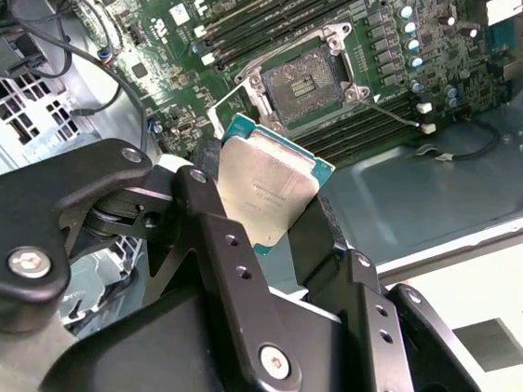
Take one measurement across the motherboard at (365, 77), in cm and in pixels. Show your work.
Real size ≈ 31.9 cm
Edge pixels: (125, 77), (516, 77)
Size in the image = 516 - 125 = 391 px
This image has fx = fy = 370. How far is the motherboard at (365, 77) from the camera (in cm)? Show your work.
Distance from the camera = focal length * real size / size in the image = 370 * 31.9 / 391 = 30.2 cm
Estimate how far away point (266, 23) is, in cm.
29.0
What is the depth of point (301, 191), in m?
0.147
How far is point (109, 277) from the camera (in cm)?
33.8
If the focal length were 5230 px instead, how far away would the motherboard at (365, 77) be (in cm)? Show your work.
Distance from the camera = focal length * real size / size in the image = 5230 * 31.9 / 391 = 426.7 cm
